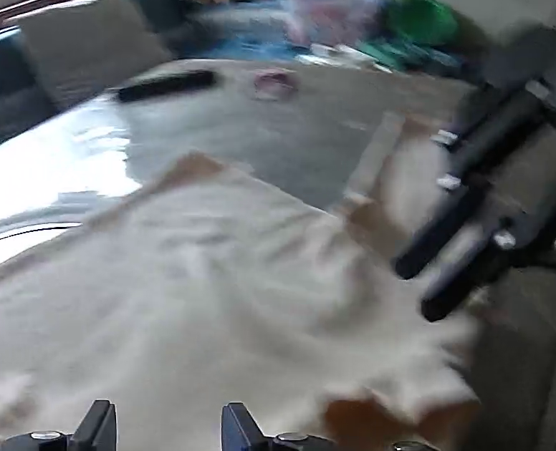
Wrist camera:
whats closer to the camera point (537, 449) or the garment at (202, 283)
Point (537, 449)

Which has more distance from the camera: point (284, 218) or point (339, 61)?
Point (339, 61)

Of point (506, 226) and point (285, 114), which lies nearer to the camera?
Point (506, 226)

